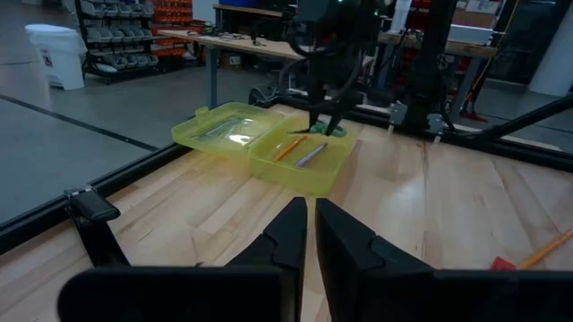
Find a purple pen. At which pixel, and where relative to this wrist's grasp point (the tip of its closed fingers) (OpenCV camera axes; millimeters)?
(312, 154), offset (32, -36, 416)

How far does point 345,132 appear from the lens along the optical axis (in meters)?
0.529

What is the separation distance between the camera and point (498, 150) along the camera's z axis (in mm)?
640

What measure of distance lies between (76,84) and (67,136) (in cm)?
142.6

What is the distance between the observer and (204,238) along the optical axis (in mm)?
323

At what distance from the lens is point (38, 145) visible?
205.3cm

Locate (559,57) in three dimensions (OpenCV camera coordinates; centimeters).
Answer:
(355.9, -139.7, 377.8)

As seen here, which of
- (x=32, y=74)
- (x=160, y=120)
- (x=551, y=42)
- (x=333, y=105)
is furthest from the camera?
(x=551, y=42)

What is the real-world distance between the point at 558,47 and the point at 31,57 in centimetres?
676.8

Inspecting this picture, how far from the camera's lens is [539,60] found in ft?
13.469

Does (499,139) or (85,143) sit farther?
(85,143)

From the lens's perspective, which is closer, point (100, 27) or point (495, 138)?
point (495, 138)

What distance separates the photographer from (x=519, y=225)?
413mm

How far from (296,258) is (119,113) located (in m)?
3.165

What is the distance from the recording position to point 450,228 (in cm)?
39.1

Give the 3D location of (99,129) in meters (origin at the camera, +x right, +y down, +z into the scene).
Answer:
(-1.567, -0.288, 2.387)

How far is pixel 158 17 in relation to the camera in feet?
12.598

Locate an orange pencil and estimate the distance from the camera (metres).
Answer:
(287, 149), 0.531 metres

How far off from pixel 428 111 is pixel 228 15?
355.1 centimetres
